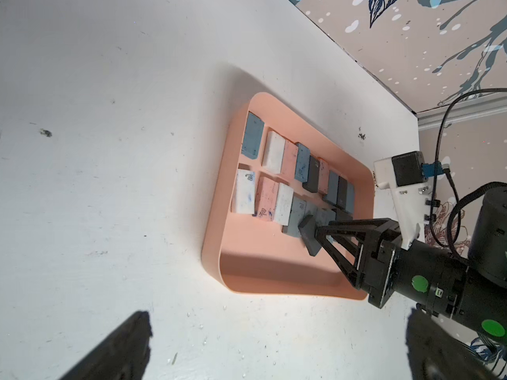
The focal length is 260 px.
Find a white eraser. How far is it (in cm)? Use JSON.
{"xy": [243, 203], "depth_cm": 28.0}
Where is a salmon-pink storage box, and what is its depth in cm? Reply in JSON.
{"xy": [256, 259], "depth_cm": 29.4}
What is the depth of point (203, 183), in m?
0.261
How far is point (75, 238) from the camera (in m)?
0.185
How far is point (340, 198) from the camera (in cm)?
41.3
